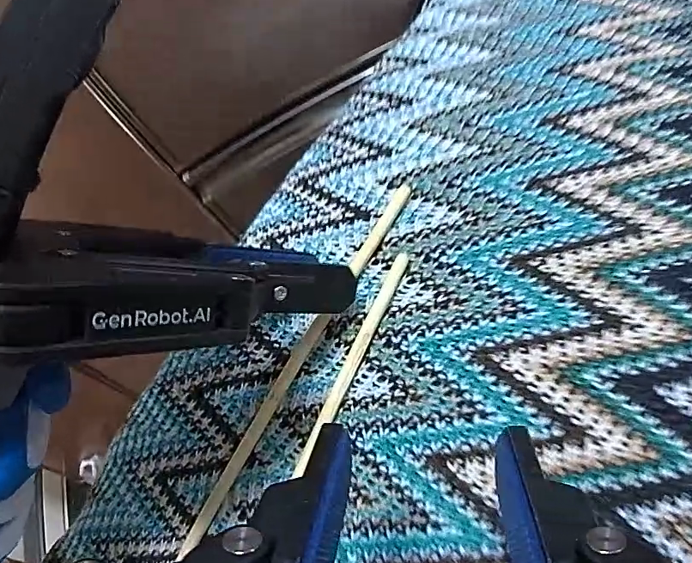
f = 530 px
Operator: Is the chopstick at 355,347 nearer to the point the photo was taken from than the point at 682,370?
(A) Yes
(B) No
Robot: B
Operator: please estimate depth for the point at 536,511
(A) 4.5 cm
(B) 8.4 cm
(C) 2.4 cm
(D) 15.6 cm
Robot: B
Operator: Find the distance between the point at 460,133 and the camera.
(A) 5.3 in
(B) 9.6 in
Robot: B
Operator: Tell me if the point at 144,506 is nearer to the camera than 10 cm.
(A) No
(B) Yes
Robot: A
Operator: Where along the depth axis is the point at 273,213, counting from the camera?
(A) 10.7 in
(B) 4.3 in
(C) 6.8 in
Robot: A
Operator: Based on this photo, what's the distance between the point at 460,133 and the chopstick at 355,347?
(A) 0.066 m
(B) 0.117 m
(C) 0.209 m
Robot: B
